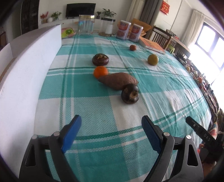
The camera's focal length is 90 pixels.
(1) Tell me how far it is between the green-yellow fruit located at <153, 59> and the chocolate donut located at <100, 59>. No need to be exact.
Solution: Somewhere around 219 mm.
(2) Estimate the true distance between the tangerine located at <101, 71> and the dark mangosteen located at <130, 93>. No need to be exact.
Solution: Roughly 82 mm in a straight line.
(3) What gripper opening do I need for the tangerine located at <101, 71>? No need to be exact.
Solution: Around 35 mm, I'd say.
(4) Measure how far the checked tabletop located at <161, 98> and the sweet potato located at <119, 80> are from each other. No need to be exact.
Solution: Close to 138 mm.
